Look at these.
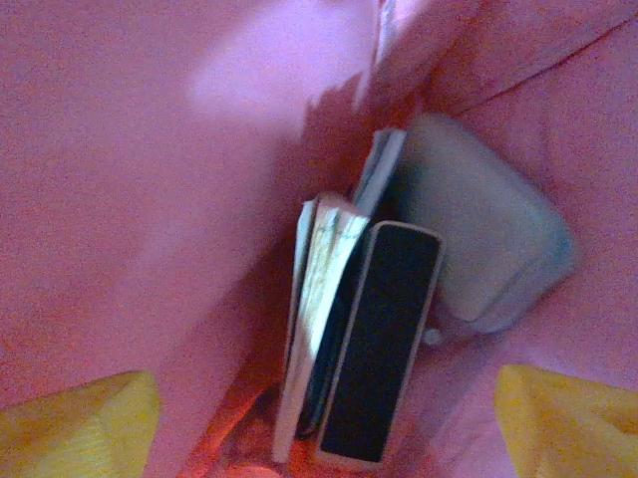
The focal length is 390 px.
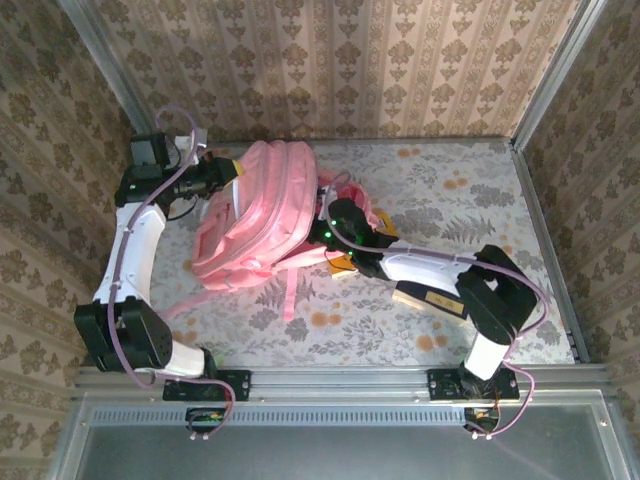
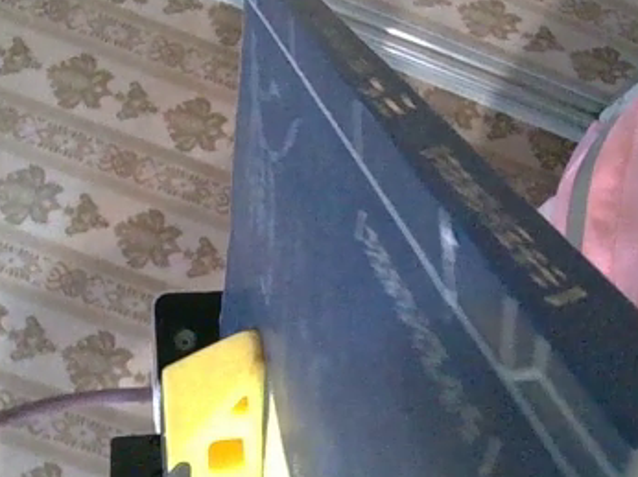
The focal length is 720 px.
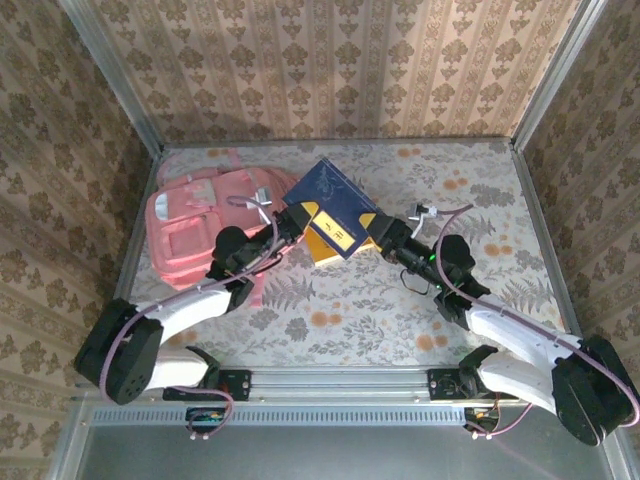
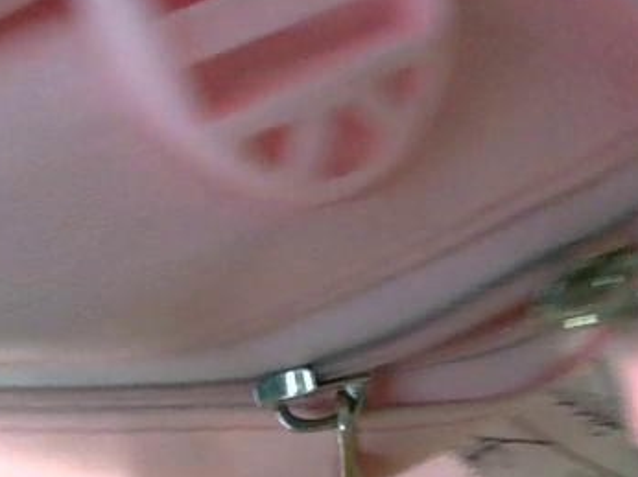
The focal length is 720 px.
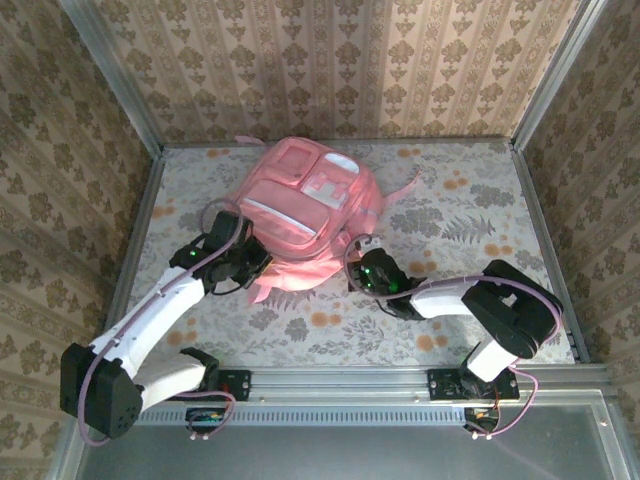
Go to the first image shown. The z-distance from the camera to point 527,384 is 8.0 centimeters.
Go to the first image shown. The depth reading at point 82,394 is 7.8 centimeters.
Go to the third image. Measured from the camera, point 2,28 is 81.7 centimeters away.
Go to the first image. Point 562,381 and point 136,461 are 9.3 centimeters apart.
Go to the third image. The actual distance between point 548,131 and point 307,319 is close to 80.9 centimeters.
